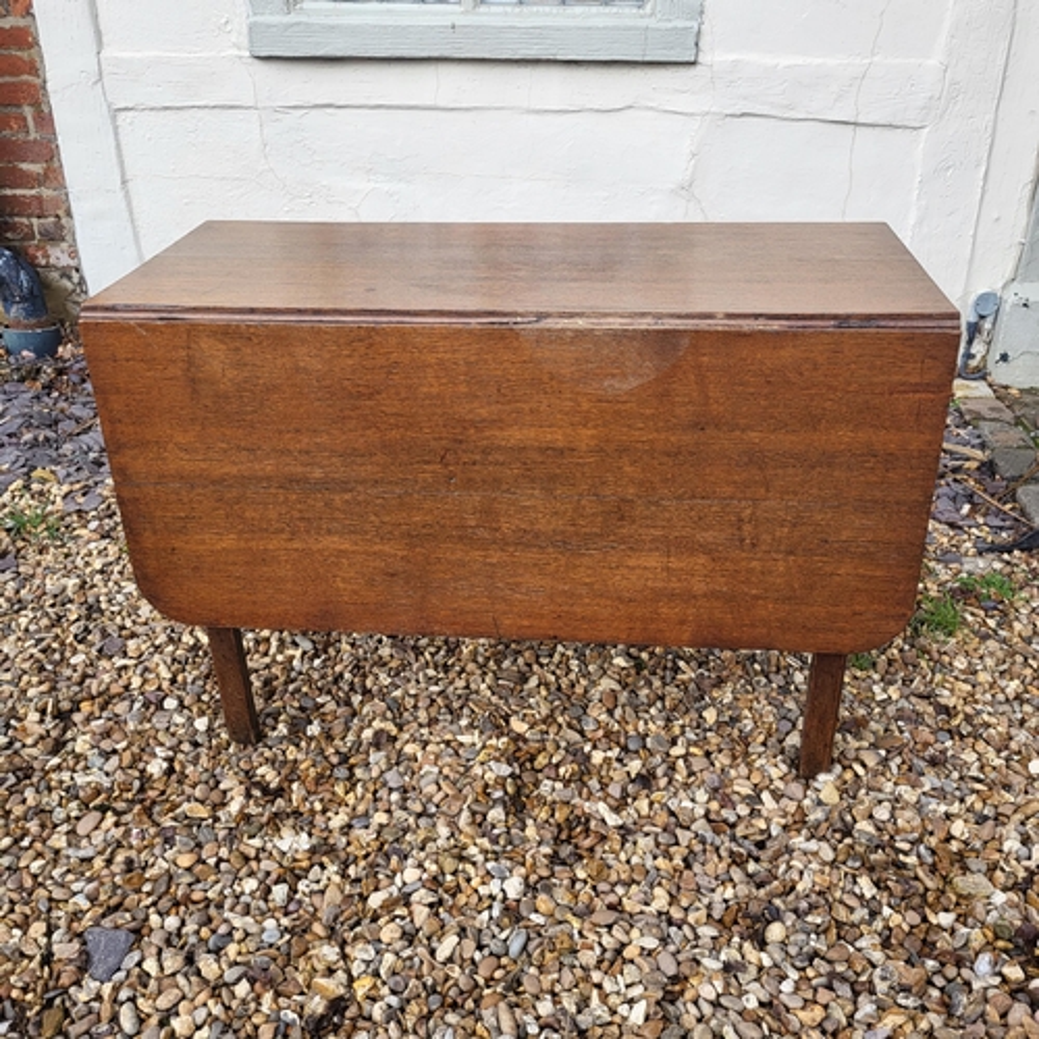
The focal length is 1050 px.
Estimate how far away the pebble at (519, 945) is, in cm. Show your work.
Edges: (523, 928), (511, 958)
Actual span ≈ 5.2 cm
Apparent span = √((523 − 511)² + (958 − 928)²) = 32 px
Depth = focal length × actual span / apparent span = 1050 × 5.2 / 32 = 170.6 cm
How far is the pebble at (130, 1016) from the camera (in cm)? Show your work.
Edges: (124, 1003), (133, 1035)
Actual span ≈ 5.1 cm
Apparent span = √((133 − 124)² + (1035 − 1003)²) = 33 px
Depth = focal length × actual span / apparent span = 1050 × 5.1 / 33 = 162.3 cm
